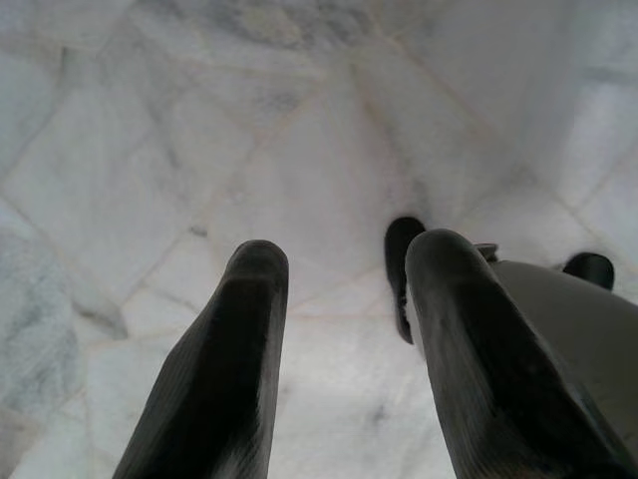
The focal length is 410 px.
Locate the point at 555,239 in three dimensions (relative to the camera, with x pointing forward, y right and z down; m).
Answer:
(0.601, 0.348, 0.002)

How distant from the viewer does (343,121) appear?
0.619 m

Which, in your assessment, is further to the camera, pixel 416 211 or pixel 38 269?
pixel 38 269

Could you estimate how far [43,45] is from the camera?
26.84 inches

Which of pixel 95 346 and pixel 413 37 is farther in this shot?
pixel 95 346

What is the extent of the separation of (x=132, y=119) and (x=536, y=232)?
26.14 inches

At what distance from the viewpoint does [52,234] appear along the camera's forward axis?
706 millimetres

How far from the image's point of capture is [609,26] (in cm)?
58.4

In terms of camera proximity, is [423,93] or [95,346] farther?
[95,346]

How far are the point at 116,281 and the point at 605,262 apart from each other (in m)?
0.778

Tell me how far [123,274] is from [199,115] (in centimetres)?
30.2

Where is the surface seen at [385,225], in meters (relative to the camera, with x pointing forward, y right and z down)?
(0.626, 0.097, -0.021)

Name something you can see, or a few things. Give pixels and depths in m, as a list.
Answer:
- pale marble floor [300,131]: 0.628 m

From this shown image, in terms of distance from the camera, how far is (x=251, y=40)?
637 millimetres

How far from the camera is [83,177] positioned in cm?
68.7

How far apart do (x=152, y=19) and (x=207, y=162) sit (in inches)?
9.87

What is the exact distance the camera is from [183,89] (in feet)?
2.131

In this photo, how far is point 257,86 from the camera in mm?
633
